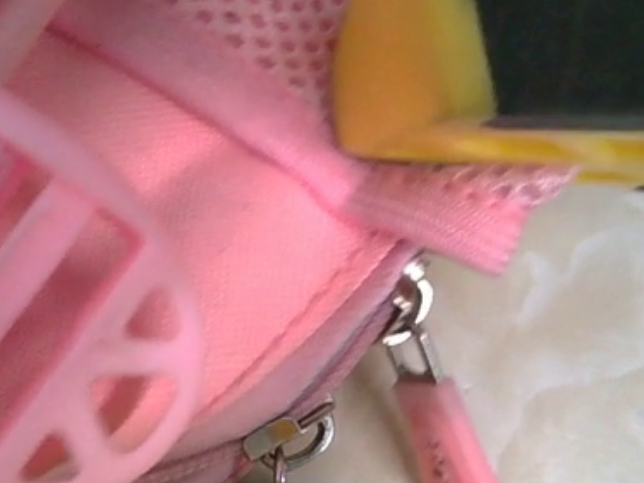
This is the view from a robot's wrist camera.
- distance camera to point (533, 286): 11.5 cm
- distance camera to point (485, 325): 11.1 cm
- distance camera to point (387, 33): 6.7 cm
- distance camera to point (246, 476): 9.2 cm
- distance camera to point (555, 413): 11.0 cm
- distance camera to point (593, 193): 12.3 cm
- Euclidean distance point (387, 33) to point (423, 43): 0.6 cm
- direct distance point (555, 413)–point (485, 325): 1.8 cm
